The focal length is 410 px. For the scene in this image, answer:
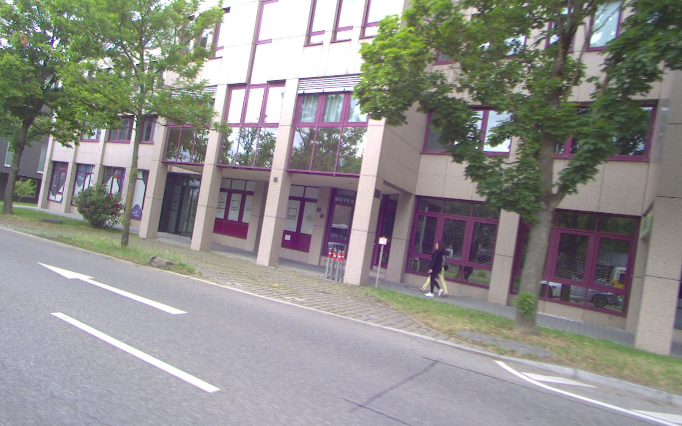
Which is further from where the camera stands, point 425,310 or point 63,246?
point 63,246

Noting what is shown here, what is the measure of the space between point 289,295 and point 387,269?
7467 mm

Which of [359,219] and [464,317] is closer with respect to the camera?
[464,317]

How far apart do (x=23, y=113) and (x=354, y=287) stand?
18.5m

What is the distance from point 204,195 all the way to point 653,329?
15008 mm

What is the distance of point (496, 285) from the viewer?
13788 millimetres

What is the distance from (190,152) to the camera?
59.4 ft

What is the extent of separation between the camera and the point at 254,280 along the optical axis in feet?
34.3

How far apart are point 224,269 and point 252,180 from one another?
362 inches

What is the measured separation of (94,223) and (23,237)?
6.56 m

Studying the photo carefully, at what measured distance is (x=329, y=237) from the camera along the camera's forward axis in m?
17.7

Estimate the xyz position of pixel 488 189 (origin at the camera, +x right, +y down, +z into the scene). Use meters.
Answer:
(2.94, -0.45, 8.43)

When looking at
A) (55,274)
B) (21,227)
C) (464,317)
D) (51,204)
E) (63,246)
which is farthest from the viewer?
(51,204)

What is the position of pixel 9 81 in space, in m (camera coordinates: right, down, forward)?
(-13.42, -5.12, 16.47)

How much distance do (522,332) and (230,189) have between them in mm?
16578

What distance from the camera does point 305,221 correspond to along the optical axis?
1864 centimetres

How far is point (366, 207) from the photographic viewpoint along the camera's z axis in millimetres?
13021

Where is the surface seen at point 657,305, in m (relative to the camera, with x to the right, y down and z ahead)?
(6.80, 1.92, 9.09)

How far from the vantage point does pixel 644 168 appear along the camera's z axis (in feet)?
40.5

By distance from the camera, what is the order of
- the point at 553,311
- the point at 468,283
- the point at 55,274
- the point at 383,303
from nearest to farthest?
the point at 55,274, the point at 383,303, the point at 553,311, the point at 468,283

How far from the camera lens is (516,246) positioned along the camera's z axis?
1393cm

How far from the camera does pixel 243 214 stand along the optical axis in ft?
67.6

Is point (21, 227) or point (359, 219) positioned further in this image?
point (21, 227)
